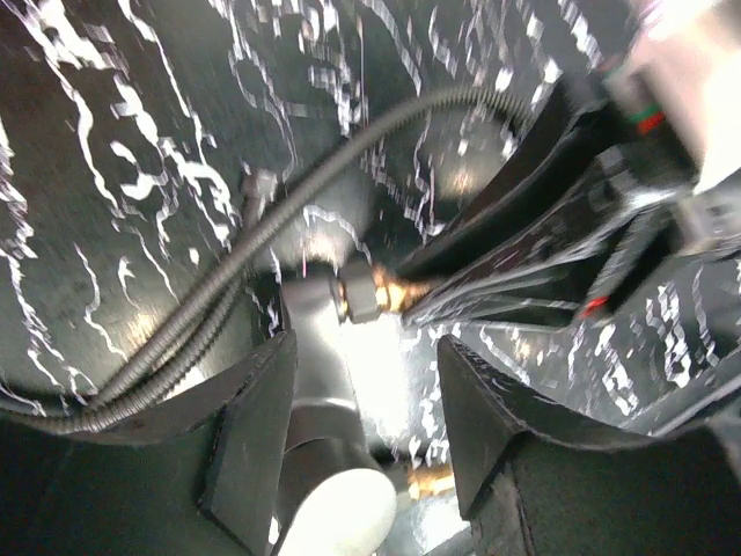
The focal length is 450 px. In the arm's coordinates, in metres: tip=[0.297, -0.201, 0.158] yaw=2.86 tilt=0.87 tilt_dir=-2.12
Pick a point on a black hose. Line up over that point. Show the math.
Black hose: at (515, 110)
Going straight down, the gripper lands at: (324, 318)
Offset right in the picture: about 0.150 m
Offset up in the picture: about 0.137 m
Picture right, in the arm's axes = (cos(yaw), sin(yaw)) = (cos(2.86), sin(2.86)) = (-0.961, 0.278)
Picture up, in the arm's axes = (-sin(yaw), cos(yaw)) = (-0.278, -0.961)
Move = offset right * picture right + offset up * picture up = 0.150 * (-0.961, 0.278) + 0.137 * (-0.278, -0.961) = (-0.182, -0.090) m
New position = tip + move = (0.297, -0.201) + (-0.182, -0.090) = (0.115, -0.291) m
Length of the move = sqrt((-0.182)^2 + (-0.090)^2) = 0.203 m
Lined up to begin with (within 0.02 m)? 0.203 >= 0.02, so no
